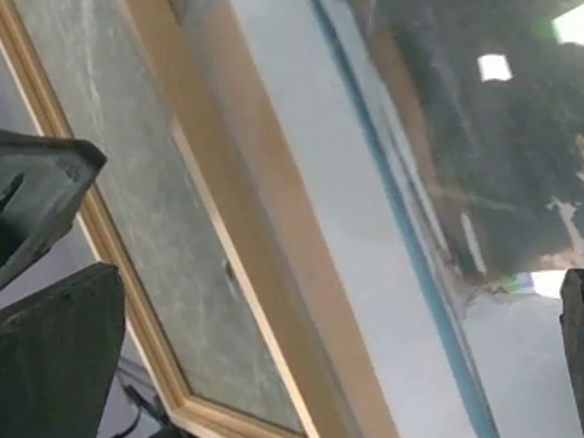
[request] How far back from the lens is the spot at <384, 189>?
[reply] 26.1 cm
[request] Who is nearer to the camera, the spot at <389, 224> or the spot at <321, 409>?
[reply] the spot at <389, 224>
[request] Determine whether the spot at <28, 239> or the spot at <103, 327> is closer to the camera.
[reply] the spot at <103, 327>
